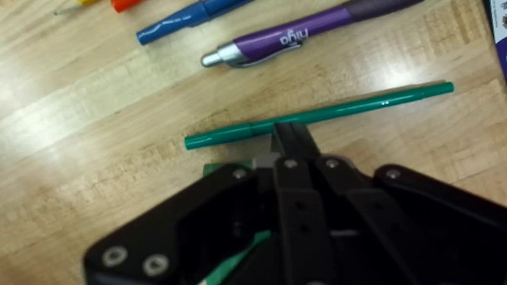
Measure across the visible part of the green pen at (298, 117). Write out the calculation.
Actual size ≈ 15.5 cm
Endpoints: (185, 144), (452, 83)
Size in pixels = √((452 − 185)² + (144 − 83)²) = 274 px
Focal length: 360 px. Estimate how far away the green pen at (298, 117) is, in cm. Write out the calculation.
Distance from the camera = focal length × actual size ÷ size in pixels = 360 × 15.5 ÷ 274 = 20.4 cm
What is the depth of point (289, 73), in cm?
20.6
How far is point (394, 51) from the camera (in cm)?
20.2
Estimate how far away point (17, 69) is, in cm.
20.6
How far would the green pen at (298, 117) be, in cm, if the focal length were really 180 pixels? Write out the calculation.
Distance from the camera = focal length × actual size ÷ size in pixels = 180 × 15.5 ÷ 274 = 10.2 cm
